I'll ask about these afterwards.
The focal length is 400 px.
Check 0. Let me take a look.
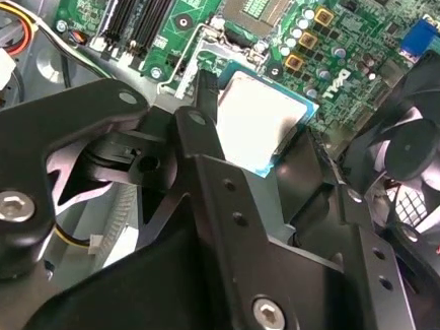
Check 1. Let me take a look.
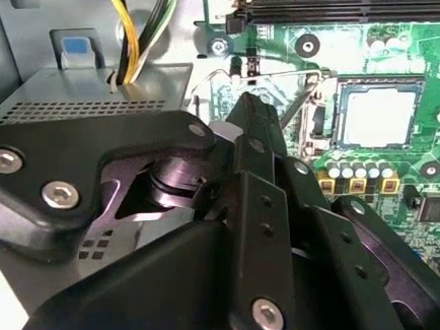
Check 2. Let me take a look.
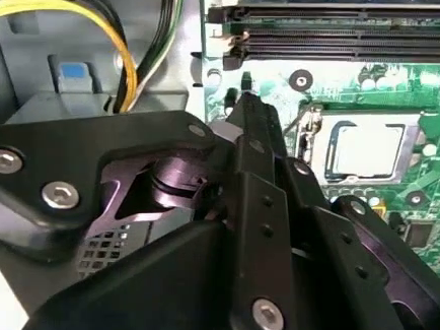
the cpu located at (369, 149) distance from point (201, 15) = 4.4 inches
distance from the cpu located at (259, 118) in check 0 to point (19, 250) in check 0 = 4.0 inches
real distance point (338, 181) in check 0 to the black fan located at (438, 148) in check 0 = 4.1 inches
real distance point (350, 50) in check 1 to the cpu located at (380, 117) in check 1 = 1.5 inches
